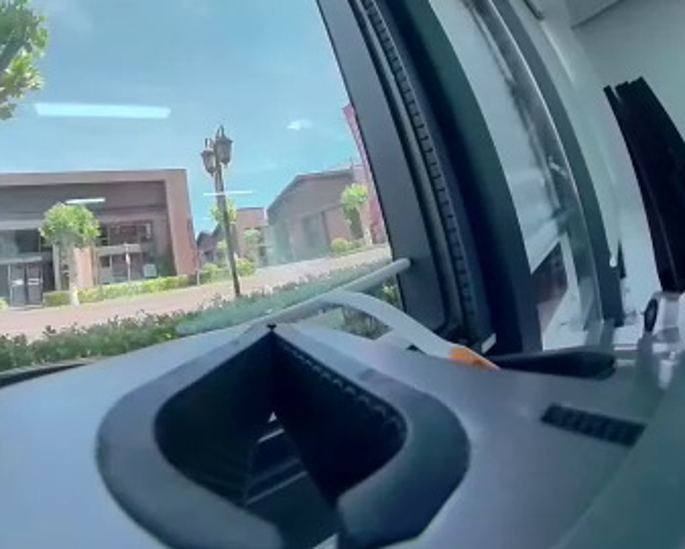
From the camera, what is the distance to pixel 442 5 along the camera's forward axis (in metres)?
1.110

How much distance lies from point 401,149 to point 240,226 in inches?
7.92

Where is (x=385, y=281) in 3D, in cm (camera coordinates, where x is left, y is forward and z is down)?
(-5.0, 37.6, 0.9)

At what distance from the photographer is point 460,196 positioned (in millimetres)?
336

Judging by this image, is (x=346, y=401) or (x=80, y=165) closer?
(x=346, y=401)

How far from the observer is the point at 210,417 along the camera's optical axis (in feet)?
0.255

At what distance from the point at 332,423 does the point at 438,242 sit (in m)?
0.286

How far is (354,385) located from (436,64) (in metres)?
0.378

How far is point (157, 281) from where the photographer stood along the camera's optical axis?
250 mm

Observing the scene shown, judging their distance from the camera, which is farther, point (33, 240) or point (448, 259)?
point (448, 259)

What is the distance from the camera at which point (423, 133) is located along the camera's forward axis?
320 millimetres

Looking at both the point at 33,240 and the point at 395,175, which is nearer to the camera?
the point at 33,240

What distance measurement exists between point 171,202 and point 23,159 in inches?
5.70

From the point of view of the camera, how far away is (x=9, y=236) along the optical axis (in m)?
0.162

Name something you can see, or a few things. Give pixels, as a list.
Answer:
- squeegee blade (340, 293)

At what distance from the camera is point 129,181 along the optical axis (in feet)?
0.740

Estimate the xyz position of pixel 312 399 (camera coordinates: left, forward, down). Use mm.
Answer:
(8, 93, 37)

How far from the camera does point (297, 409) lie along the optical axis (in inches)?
3.95
